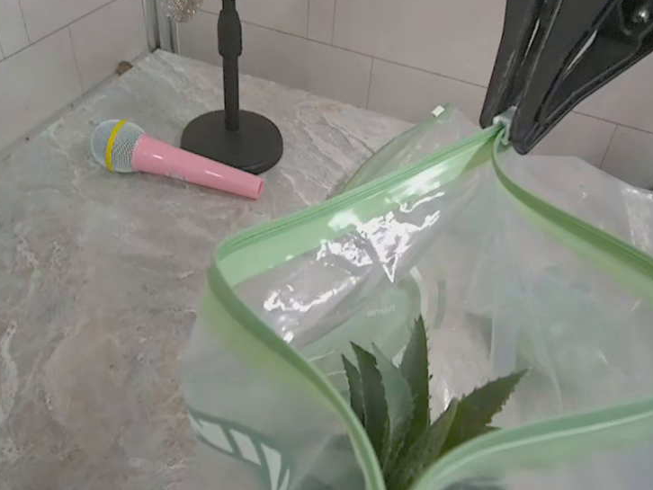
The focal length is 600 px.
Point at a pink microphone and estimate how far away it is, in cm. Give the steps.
Pixel: (122, 146)
Edges: (92, 135), (257, 197)
Size in the image = sqrt((257 - 92)^2 + (197 - 135)^2) = 176 px
True size: about 17.4 cm
Depth = focal length * true size / size in the image = 600 * 17.4 / 176 = 59.3 cm
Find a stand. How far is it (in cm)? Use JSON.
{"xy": [230, 135], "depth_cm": 68.3}
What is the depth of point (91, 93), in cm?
76.2
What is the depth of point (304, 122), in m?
0.75
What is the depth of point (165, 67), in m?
0.81
